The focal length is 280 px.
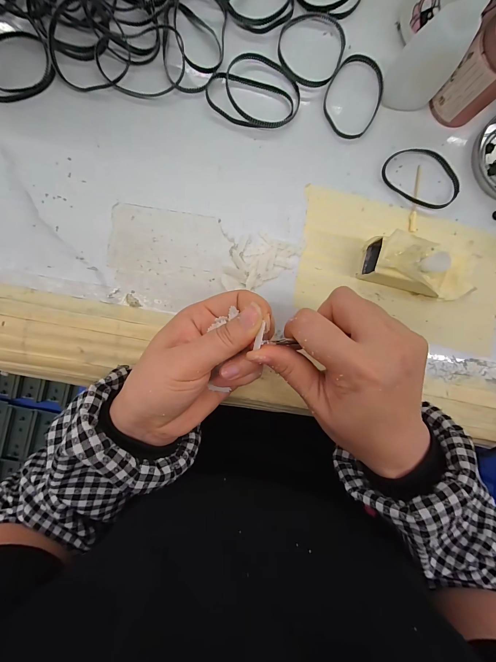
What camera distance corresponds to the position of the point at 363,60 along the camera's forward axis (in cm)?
24.3

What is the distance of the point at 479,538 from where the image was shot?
21.7 centimetres

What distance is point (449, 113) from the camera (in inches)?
9.56

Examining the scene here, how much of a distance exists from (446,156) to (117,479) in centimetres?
37.1

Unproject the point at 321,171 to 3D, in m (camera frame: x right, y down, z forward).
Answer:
(0.064, -0.140, 0.248)

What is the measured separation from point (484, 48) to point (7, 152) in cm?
36.8

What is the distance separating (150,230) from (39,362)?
0.473ft

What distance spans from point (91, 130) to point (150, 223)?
0.089 metres

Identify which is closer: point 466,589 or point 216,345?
point 216,345

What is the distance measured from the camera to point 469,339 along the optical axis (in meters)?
0.264

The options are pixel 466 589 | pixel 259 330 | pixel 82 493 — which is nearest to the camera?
pixel 259 330

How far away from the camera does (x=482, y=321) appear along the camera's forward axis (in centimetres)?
26.4

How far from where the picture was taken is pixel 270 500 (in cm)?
30.0

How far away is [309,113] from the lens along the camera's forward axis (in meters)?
0.245

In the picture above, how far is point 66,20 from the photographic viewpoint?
0.225 m

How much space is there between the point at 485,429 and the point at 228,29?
0.422m

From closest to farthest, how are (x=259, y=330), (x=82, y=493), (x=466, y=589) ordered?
(x=259, y=330) < (x=82, y=493) < (x=466, y=589)

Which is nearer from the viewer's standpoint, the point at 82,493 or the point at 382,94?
the point at 82,493

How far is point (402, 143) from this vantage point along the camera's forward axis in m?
0.253

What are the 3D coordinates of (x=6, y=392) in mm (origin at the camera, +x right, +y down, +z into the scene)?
(-433, 109, 507)

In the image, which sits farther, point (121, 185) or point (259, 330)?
point (121, 185)

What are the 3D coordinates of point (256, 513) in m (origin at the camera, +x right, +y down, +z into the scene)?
(0.009, 0.190, 0.295)

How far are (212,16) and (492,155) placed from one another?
10.70 inches
